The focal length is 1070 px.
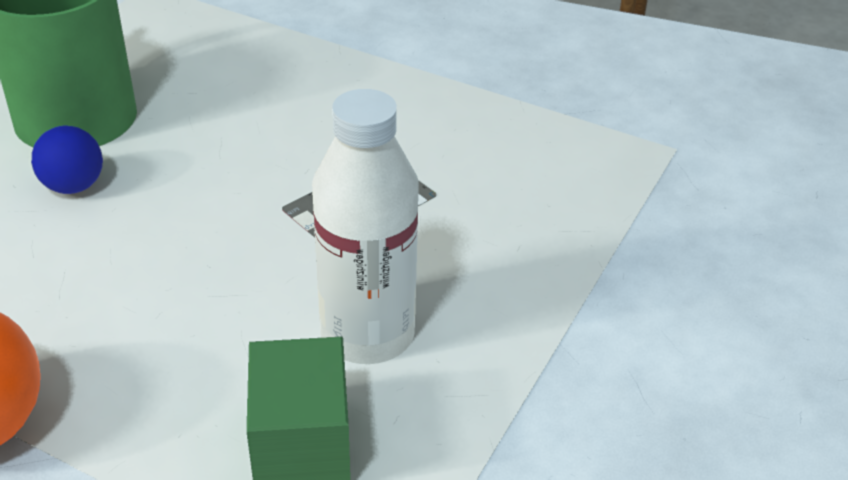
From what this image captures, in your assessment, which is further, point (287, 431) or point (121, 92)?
point (121, 92)

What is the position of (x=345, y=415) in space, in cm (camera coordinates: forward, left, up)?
(49.1, 3.6, -8.0)

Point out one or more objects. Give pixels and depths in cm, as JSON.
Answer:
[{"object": "ball", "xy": [66, 159], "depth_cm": 65.3}]

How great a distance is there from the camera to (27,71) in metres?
0.675

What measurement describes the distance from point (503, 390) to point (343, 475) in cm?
10.3

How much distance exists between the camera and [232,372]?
57.3 cm

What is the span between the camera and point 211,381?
56.8 centimetres

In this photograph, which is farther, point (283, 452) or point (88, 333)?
point (88, 333)

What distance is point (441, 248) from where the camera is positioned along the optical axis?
652 mm

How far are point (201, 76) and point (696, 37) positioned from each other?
38.6cm

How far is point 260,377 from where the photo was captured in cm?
50.7

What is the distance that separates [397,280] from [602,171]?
0.224m

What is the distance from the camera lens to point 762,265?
64.9cm

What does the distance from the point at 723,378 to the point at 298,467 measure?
0.772 feet

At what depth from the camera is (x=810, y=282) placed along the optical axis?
63.9 centimetres

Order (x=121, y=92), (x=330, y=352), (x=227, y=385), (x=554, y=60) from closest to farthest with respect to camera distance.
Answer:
(x=330, y=352)
(x=227, y=385)
(x=121, y=92)
(x=554, y=60)

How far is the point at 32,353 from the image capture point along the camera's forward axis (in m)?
0.521

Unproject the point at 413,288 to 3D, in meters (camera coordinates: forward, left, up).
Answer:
(0.567, 0.006, -0.026)
